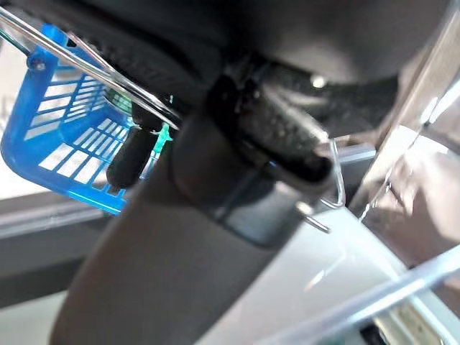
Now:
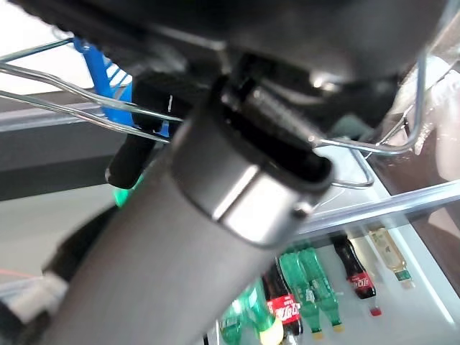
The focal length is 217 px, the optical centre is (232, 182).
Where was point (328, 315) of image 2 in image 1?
out of view
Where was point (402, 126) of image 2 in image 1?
[387, 188]
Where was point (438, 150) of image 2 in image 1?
[430, 208]
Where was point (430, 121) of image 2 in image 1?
[413, 181]
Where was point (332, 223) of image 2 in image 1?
[361, 315]
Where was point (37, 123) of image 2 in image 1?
[10, 230]
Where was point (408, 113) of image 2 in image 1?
[389, 176]
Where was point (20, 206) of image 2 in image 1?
out of view
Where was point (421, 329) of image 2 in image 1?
out of view
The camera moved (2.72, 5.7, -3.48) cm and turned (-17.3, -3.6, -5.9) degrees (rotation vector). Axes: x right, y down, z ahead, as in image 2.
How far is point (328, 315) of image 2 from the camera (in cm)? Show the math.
Same point in image 1: out of view, so can't triangulate
Depth ≈ 61.5 cm
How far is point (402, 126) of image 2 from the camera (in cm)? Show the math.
Same point in image 1: (387, 188)
Lens distortion: small
Without the rotation = (387, 188) rotated by (17.3, 3.6, 5.9) degrees = (415, 138)
Shift in x = 415 - 402 = 13 px
Pixels from centre = 415 - 232 = 183 px
Depth = (focal length * move right - pixels from centre * move ahead) / shift = (217 * 2.72 - 183 * (-3.48)) / 13 = (590.24 - (-636.84)) / 13 = 1227.08 / 13 = 94.4 cm
